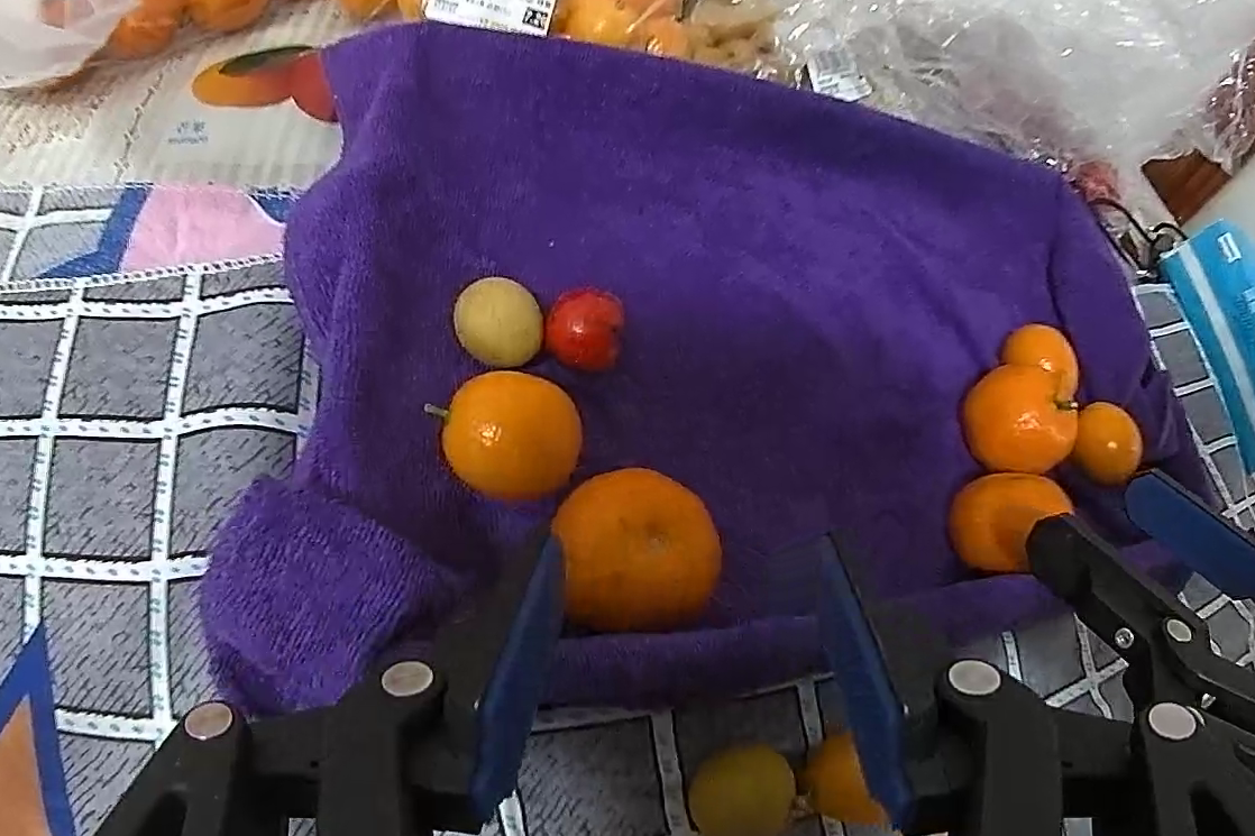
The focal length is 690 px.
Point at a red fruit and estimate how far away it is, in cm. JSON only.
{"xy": [585, 324], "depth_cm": 18.2}
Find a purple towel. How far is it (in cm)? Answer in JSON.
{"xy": [815, 268], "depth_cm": 25.8}
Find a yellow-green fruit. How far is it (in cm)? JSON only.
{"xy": [741, 796], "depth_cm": 13.7}
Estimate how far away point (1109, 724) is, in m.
0.069
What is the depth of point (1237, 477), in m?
0.302
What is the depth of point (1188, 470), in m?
0.250
